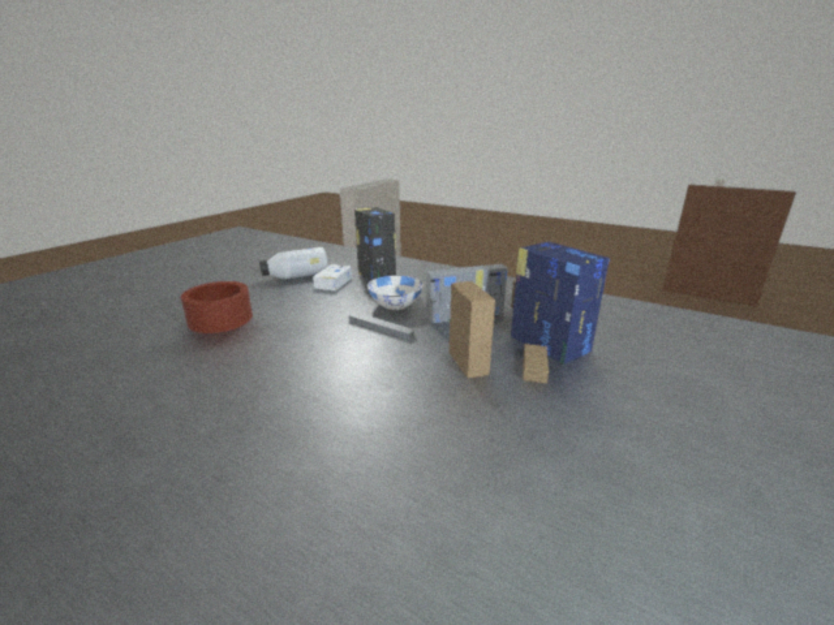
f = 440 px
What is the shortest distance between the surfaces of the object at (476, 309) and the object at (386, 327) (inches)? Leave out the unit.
3
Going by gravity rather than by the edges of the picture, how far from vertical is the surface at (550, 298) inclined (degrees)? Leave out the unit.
0
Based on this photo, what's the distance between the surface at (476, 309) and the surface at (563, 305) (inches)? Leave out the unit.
5
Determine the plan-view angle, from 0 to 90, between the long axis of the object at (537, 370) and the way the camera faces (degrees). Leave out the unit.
13
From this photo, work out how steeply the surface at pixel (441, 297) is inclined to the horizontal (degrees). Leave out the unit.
90
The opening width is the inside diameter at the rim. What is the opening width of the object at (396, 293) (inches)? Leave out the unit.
4
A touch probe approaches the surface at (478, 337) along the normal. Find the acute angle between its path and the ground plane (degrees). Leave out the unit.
0
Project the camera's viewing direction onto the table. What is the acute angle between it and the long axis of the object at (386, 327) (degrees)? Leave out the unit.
57
